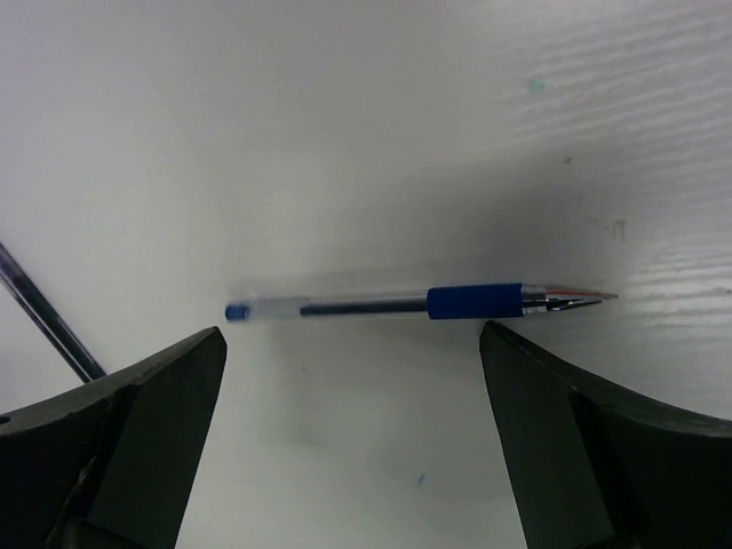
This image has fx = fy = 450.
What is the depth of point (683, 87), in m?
0.11
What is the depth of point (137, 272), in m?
0.20
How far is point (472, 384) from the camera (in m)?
0.16
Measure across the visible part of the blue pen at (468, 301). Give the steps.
True size ~ 14.2 cm
Opposite edges: (226, 307), (608, 299)
Size in pixels = sqrt((608 - 226)**2 + (307 - 299)**2) = 382 px
